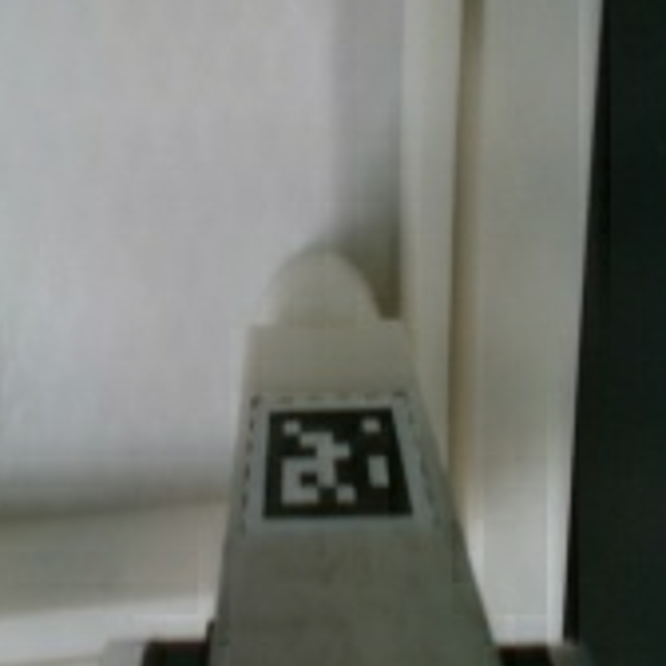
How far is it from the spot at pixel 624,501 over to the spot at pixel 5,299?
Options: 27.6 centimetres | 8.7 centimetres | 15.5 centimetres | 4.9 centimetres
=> 15.5 centimetres
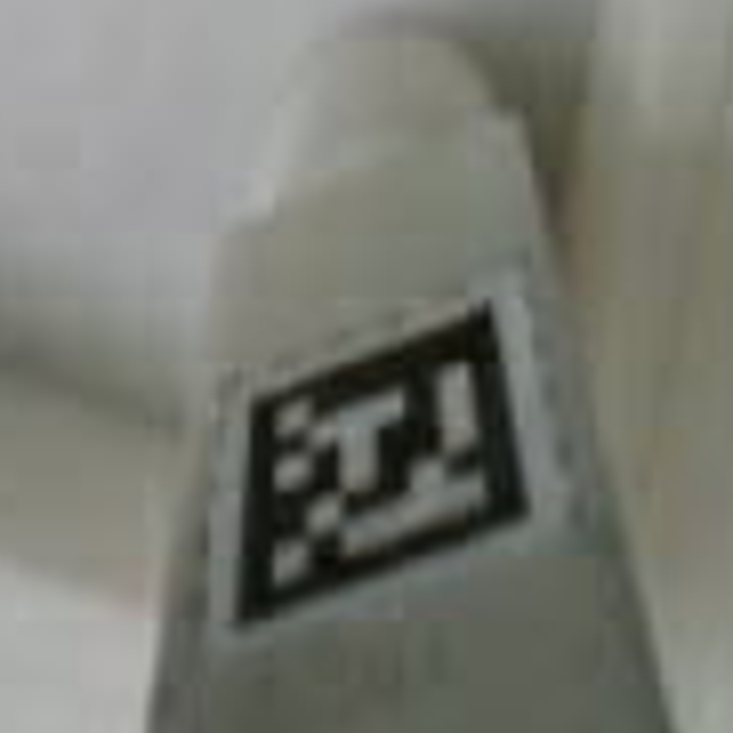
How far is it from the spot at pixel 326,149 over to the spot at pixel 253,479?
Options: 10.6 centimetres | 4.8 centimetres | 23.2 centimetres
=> 4.8 centimetres
